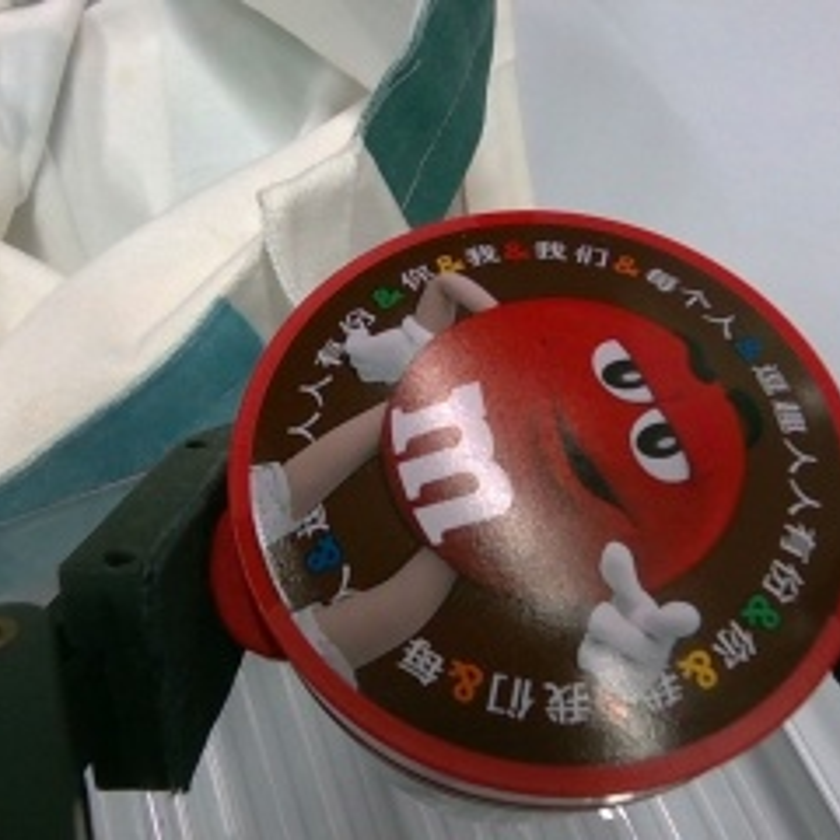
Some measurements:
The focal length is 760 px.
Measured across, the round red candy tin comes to 6.5 centimeters.
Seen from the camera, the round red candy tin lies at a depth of 7.7 centimeters.
